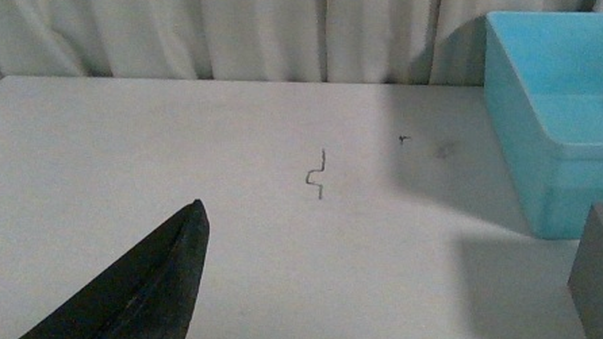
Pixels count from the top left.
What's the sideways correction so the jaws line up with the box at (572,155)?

right 0.134 meters

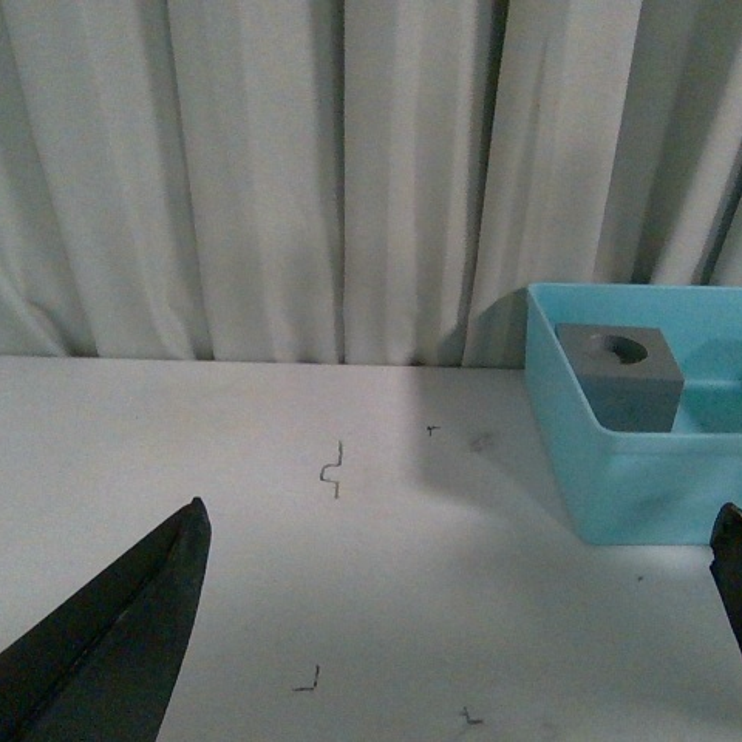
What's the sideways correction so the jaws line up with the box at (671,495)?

right 0.173 meters

